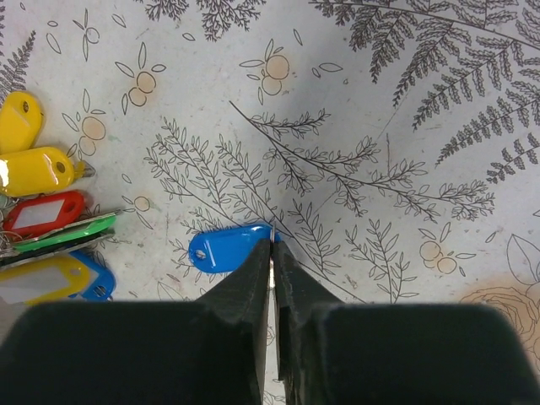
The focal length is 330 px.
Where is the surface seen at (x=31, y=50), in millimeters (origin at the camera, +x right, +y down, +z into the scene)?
(-113, -73, 153)

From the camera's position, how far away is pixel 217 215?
161 millimetres

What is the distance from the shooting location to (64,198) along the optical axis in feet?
0.549

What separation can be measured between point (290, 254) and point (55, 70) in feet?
0.460

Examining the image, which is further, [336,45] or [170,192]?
[170,192]

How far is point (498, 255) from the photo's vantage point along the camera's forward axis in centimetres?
14.3

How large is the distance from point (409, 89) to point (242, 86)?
0.225 feet

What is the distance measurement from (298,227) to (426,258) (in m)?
0.060

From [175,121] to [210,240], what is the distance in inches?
2.29

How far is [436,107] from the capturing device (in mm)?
131

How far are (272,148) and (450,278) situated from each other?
10.0cm

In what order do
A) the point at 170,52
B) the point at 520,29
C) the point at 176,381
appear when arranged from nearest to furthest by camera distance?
the point at 176,381 < the point at 520,29 < the point at 170,52

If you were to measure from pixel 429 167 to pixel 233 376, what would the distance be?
4.73 inches

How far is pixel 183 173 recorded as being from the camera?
6.20 inches

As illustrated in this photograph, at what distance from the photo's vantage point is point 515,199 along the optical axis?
0.136 meters

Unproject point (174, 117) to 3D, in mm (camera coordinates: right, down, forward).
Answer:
(-45, -41, 151)

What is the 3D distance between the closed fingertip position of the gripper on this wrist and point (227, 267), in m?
0.029

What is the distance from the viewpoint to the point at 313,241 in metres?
0.156

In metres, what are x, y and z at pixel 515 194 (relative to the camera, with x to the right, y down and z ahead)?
(0.101, -0.005, 0.135)

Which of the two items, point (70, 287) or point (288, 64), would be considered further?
point (70, 287)

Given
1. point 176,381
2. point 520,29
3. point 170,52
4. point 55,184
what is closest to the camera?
point 176,381

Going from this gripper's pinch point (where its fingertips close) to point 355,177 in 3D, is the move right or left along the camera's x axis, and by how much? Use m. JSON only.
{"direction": "right", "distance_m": 0.037}

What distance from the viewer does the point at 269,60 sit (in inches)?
5.39

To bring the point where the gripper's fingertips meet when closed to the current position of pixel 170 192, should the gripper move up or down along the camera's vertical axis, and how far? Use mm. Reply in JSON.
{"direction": "up", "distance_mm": 25}

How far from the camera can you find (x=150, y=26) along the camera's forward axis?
0.463 ft

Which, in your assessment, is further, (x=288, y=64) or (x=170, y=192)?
(x=170, y=192)

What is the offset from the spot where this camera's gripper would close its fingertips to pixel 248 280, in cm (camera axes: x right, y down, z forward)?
(-0.6, 0.3, -5.5)
